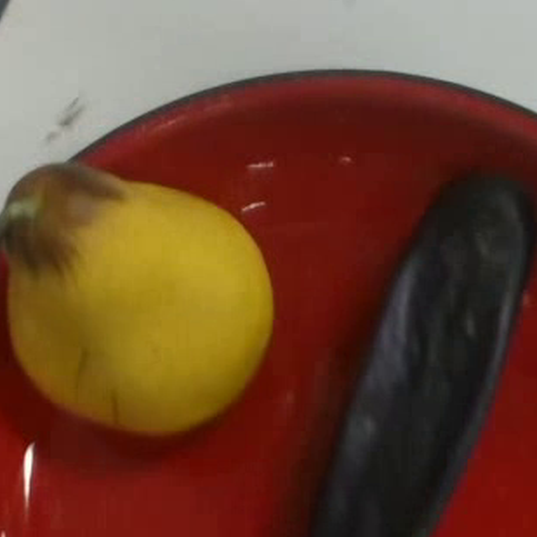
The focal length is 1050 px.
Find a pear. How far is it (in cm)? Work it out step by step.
Pixel: (134, 308)
Opposite edges: (94, 421), (155, 184)
Size in pixels = √((155 - 94)² + (421 - 184)²) = 245 px
True size ≈ 7.0 cm
Depth = focal length · true size / size in pixels = 1050 · 7.0 / 245 = 30.0 cm
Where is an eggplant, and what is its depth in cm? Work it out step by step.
Pixel: (414, 438)
Opposite edges: (345, 424), (465, 465)
Size in pixels = √((465 - 345)² + (465 - 424)²) = 127 px
True size ≈ 3.6 cm
Depth = focal length · true size / size in pixels = 1050 · 3.6 / 127 = 29.8 cm
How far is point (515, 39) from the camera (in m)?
0.366
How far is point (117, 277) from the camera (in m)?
0.278
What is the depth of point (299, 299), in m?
0.339
